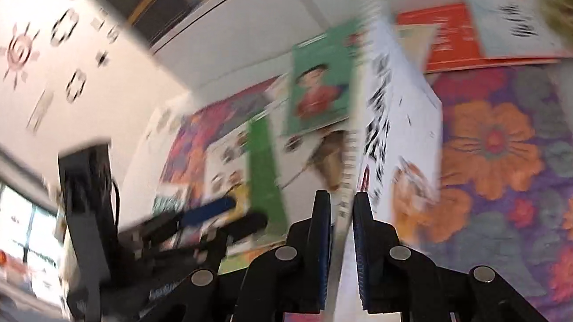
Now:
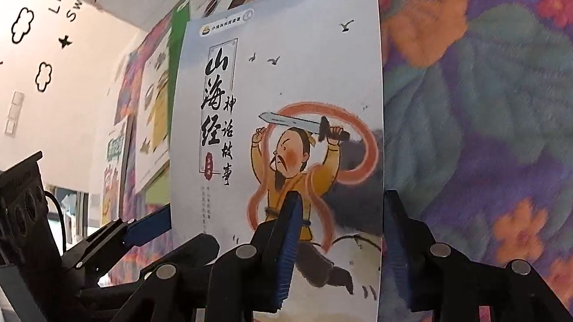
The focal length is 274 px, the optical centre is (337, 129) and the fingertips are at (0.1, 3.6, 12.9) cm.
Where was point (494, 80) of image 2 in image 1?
[472, 257]
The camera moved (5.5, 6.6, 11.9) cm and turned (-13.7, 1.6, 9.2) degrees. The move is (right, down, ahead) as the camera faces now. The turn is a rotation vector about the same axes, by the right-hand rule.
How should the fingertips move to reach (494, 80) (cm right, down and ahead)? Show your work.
Match in image 1: (472, 257)
Lens distortion: too large to triangulate
Depth ≈ 11.2 cm
Right of the camera ≈ 7.4 cm
Down from the camera ≈ -2.3 cm
Offset = (right, down, depth) - fingertips = (7.4, -2.3, 11.2) - (0.1, 3.6, 12.9) = (7.3, -5.9, -1.7) cm
Would the fingertips close on that exact spot? no
